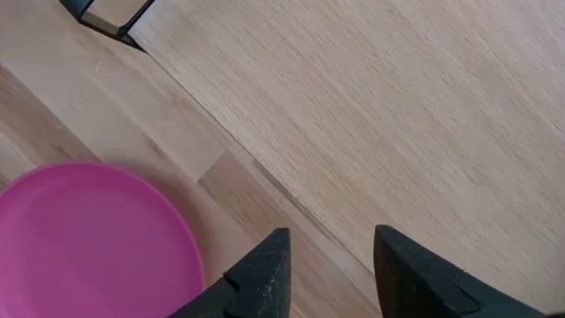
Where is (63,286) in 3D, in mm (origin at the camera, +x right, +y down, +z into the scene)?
(-189, 111, 329)

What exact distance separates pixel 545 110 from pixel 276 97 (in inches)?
4.26

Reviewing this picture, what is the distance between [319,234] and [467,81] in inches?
7.41

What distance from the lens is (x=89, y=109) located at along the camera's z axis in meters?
0.324

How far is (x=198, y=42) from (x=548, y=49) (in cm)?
14.0

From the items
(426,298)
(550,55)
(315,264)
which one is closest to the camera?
(426,298)

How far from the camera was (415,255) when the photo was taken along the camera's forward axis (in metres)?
0.082

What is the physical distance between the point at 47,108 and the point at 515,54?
1.119ft

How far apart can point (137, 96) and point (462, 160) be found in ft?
0.853

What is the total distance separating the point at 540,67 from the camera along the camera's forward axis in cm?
14.7

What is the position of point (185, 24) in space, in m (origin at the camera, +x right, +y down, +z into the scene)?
(-0.040, -0.056, 0.162)

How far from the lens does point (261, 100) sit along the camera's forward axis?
0.524 ft

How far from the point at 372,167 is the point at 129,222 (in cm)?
23.8

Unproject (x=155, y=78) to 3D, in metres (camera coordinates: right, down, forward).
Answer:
(-0.103, -0.066, 0.317)

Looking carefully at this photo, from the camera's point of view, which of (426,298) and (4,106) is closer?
(426,298)

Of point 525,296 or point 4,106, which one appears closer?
point 525,296

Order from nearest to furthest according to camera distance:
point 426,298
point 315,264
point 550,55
point 426,298 → point 550,55 → point 315,264

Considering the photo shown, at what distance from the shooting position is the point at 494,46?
148 millimetres

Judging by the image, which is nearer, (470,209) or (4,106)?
(470,209)

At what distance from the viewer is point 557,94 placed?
146mm

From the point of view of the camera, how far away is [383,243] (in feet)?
0.299

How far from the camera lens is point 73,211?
0.324 meters

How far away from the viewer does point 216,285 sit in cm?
6.9
